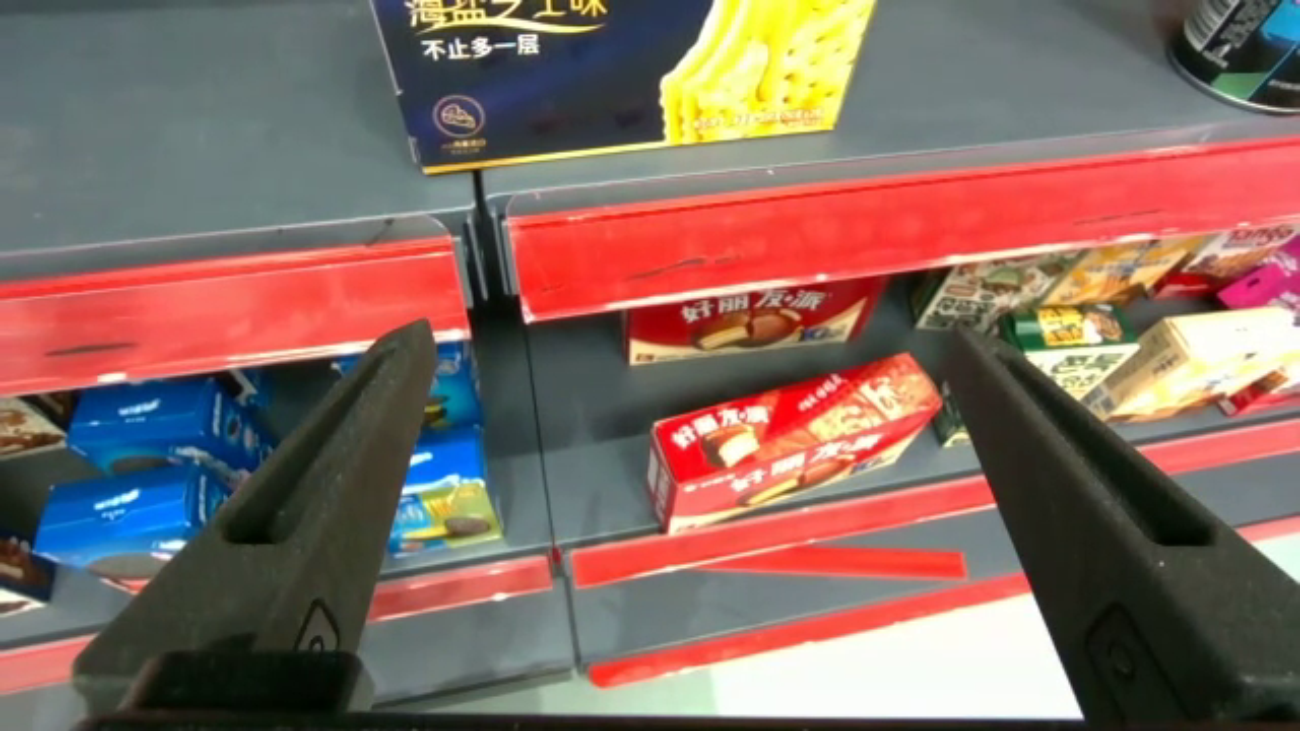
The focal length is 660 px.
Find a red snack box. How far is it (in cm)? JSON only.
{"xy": [791, 439], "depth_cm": 51.6}
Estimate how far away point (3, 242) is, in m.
0.233
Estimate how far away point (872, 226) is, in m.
0.260
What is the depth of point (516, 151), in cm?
23.9
